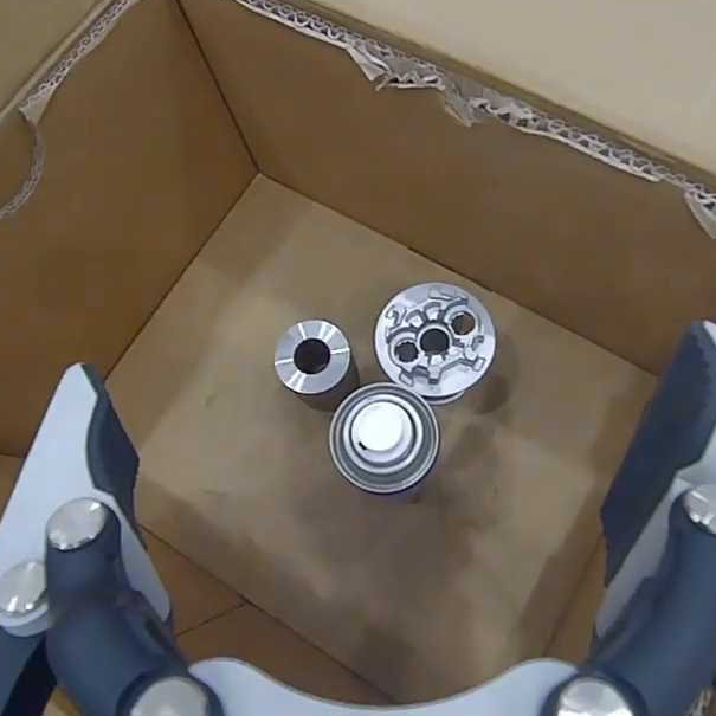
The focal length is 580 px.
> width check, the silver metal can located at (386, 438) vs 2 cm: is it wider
Yes.
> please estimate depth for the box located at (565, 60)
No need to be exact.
20 cm.
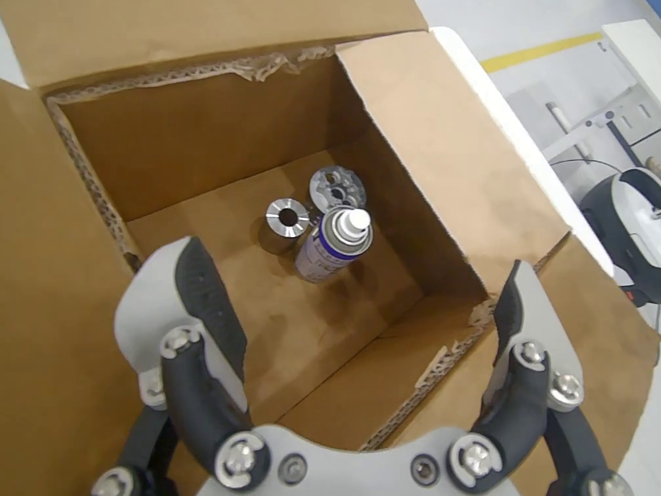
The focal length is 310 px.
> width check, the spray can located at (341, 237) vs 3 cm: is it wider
Yes.
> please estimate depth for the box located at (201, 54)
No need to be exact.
19 cm.
